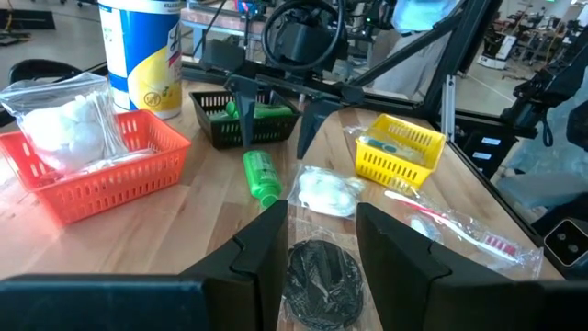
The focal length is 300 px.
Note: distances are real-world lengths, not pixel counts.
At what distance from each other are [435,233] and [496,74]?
5192mm

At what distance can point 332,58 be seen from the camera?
0.287 m

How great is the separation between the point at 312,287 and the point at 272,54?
0.773 ft

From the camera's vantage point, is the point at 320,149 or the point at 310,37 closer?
the point at 310,37

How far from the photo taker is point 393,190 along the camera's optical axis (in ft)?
1.370

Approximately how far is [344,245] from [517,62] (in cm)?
540.9

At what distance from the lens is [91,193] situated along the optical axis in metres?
0.282

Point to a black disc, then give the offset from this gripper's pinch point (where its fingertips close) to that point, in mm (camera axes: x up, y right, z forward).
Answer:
(322, 275), offset (-82, 14, 172)

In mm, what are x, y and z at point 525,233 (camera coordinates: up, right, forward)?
(-88, 311, 400)

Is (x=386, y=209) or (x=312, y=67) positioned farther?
(x=386, y=209)

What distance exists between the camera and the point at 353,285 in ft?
0.915

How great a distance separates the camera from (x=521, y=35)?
13.748 feet

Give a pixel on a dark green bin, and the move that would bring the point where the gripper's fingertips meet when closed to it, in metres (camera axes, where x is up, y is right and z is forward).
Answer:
(252, 124), offset (0.067, -0.059, 0.223)

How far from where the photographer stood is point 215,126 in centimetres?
41.4

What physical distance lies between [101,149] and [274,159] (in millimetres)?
221

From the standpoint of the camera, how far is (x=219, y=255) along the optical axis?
67mm

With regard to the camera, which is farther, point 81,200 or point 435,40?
point 435,40

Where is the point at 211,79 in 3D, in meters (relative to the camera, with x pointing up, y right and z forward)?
(0.201, -0.192, 0.675)

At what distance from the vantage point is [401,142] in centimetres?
52.7
